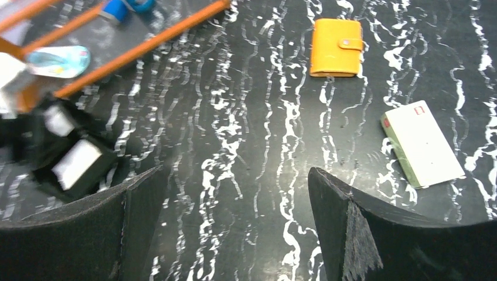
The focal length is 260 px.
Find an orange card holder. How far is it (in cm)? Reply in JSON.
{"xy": [337, 35], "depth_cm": 42.8}
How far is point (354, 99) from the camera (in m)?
0.411
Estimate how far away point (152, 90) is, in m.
0.507
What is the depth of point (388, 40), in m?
0.425
